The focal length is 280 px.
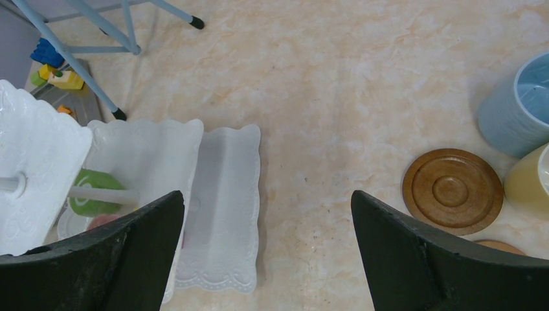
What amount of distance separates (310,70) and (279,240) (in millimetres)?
275

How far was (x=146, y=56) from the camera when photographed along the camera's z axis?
58.8 cm

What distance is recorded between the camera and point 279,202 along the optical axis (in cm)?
42.1

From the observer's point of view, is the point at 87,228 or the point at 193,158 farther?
the point at 87,228

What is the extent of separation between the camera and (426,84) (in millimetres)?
399

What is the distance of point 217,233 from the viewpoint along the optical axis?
432 mm

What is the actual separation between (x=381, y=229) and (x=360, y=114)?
334mm

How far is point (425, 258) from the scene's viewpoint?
0.257 feet

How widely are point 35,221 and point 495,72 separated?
535 mm

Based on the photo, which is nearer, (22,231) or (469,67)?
(22,231)

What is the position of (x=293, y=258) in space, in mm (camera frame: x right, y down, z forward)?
(27, 143, 394)

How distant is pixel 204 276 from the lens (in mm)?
415

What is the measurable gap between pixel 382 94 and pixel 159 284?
394 millimetres

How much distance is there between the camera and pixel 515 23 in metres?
0.384

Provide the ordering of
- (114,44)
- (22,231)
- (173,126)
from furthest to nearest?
(114,44), (173,126), (22,231)

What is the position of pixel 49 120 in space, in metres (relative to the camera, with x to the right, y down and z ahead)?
(-0.183, -0.030, 0.225)

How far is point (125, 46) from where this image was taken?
1.793ft
